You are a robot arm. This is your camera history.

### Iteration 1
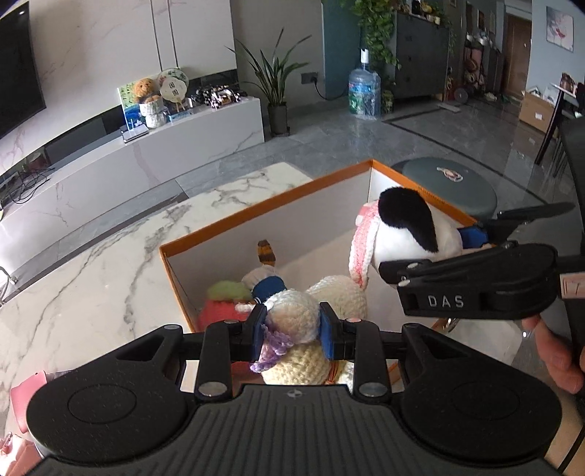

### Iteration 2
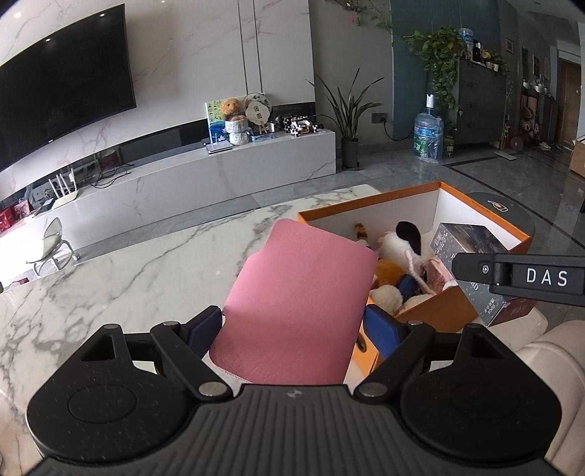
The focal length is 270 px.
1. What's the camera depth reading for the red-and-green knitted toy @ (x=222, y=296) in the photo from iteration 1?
Approx. 0.247 m.
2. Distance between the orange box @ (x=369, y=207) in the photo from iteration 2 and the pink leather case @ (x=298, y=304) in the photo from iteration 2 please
Approx. 0.309 m.

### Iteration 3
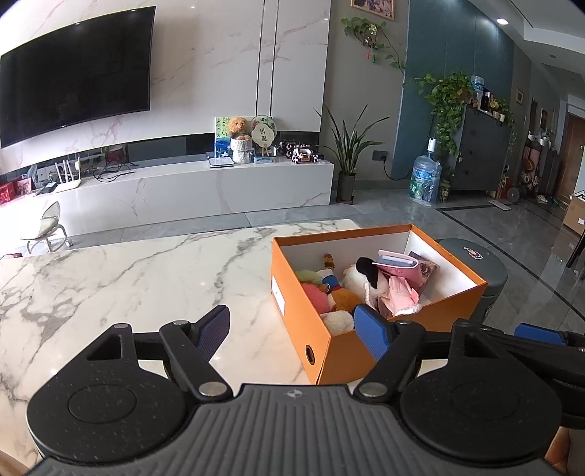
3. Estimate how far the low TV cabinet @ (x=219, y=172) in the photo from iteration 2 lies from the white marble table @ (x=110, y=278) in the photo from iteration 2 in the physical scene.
Approx. 1.152 m.
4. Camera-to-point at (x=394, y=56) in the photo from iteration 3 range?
Approx. 1.745 m.
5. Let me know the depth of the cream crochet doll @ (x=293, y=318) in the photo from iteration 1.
Approx. 0.132 m.
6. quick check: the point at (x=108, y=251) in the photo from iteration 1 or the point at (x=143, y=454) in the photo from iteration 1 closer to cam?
The point at (x=143, y=454) in the photo from iteration 1.
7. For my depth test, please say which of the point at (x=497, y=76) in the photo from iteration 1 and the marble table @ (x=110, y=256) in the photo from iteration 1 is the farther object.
The point at (x=497, y=76) in the photo from iteration 1.
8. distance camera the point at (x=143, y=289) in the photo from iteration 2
Approx. 0.433 m.
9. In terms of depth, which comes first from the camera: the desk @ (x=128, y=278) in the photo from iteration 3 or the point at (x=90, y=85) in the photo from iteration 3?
The desk @ (x=128, y=278) in the photo from iteration 3.
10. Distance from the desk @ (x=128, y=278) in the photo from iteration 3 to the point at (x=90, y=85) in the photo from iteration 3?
Approx. 1.431 m.
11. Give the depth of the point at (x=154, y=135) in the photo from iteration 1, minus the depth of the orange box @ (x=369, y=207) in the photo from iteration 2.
0.788 m.
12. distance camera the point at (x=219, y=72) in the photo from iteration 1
Approx. 1.429 m.
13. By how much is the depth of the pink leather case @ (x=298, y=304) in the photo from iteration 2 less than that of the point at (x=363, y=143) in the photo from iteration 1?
1.465 m.
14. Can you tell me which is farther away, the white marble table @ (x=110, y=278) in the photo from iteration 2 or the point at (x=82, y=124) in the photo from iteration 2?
The point at (x=82, y=124) in the photo from iteration 2.
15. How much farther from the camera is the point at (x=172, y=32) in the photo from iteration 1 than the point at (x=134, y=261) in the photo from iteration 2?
0.583 m.
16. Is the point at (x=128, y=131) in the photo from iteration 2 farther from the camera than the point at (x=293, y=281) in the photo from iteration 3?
Yes.
